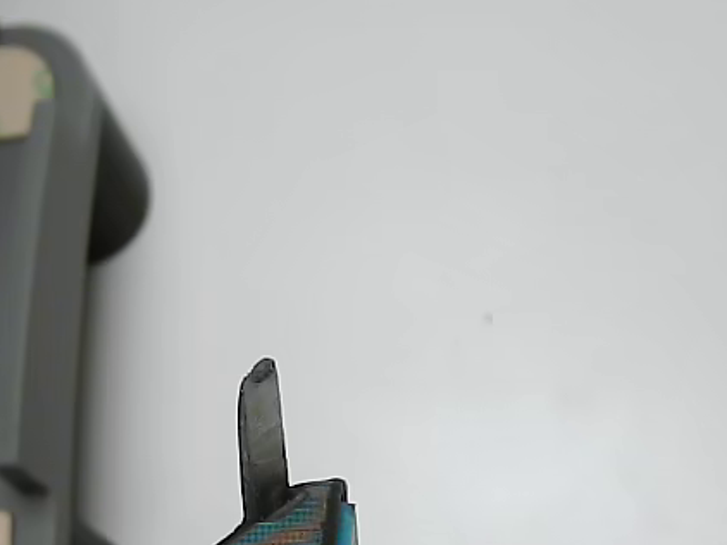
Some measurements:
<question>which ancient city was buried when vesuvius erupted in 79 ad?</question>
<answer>pompeii was buried by the eruption of vesuvius in 79 ad.</answer>
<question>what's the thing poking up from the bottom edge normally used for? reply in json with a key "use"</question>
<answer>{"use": "gripping and picking up objects"}</answer>
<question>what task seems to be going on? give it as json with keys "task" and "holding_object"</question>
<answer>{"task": "unclear, a gripper is over a mostly empty pale surface", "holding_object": null}</answer>
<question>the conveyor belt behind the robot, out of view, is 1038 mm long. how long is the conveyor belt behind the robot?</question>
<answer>the conveyor belt is 1038 mm long.</answer>
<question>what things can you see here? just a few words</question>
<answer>gripper finger, grey plastic-looking object, pale surface</answer>
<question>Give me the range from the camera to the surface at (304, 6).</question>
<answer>about 0.351 meters</answer>
